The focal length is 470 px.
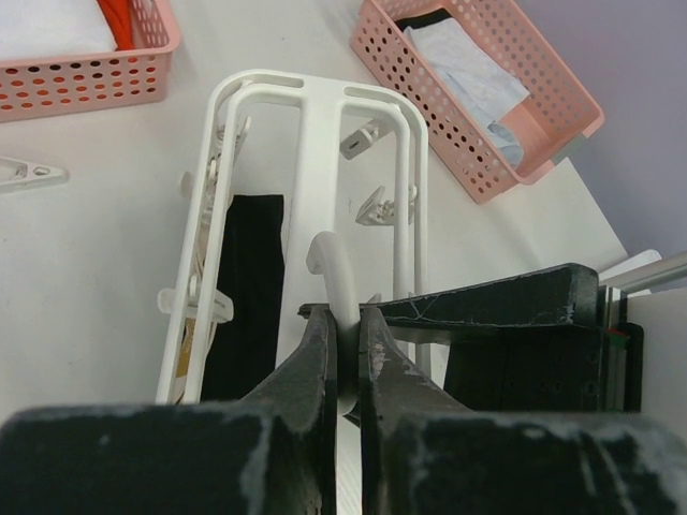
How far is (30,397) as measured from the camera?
361 millimetres

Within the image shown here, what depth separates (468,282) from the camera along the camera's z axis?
538 millimetres

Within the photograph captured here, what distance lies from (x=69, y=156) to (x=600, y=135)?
0.681 meters

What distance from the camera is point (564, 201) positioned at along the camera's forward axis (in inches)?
25.16

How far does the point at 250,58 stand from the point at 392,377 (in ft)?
1.722

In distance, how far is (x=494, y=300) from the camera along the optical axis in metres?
0.168

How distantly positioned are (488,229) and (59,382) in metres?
0.474

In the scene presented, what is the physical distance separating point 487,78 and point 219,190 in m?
0.525

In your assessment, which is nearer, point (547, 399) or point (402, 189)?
point (547, 399)

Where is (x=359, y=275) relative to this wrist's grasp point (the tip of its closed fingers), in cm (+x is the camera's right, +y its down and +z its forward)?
(1.4, 0.0, 34.3)

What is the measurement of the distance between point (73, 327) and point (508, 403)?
35.6 centimetres

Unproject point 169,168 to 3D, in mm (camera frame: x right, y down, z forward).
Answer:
(-170, -87, 458)

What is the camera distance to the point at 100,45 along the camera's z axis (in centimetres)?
40.7

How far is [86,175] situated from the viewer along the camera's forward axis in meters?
0.430

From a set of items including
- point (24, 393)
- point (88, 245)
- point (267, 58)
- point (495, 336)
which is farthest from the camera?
point (267, 58)

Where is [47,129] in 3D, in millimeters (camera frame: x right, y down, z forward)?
(-271, -118, 431)

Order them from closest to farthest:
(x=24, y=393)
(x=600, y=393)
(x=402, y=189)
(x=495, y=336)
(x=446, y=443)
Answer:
1. (x=446, y=443)
2. (x=600, y=393)
3. (x=495, y=336)
4. (x=402, y=189)
5. (x=24, y=393)

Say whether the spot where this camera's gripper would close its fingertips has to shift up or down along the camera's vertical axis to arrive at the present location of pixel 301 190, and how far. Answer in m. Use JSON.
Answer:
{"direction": "up", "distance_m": 0.057}

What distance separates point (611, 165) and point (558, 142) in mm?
104

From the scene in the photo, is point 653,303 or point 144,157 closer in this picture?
point 653,303

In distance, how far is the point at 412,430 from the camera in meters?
0.034

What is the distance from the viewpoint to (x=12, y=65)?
0.358 meters

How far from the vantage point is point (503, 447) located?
3.1 centimetres

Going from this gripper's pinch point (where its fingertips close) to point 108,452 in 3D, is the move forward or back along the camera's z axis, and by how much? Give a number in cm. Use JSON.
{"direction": "back", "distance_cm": 11.7}

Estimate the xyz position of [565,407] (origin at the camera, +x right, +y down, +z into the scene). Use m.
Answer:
(0.072, 0.049, 0.147)

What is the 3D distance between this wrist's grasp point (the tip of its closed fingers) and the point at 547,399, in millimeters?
73

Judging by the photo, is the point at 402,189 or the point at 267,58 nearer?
the point at 402,189
